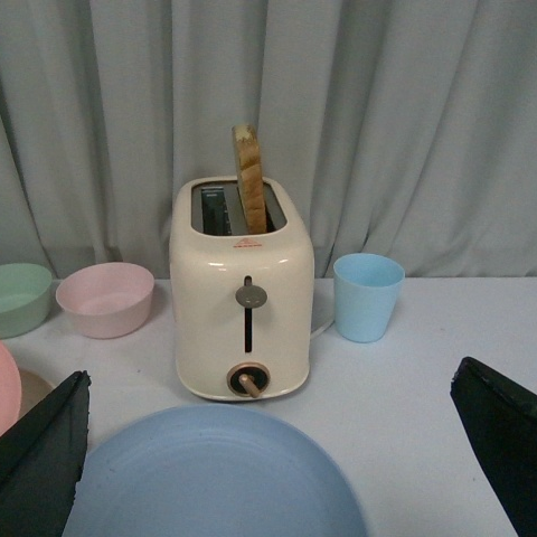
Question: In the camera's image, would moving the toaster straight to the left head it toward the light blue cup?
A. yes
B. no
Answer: B

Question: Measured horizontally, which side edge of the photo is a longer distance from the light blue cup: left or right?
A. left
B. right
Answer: A

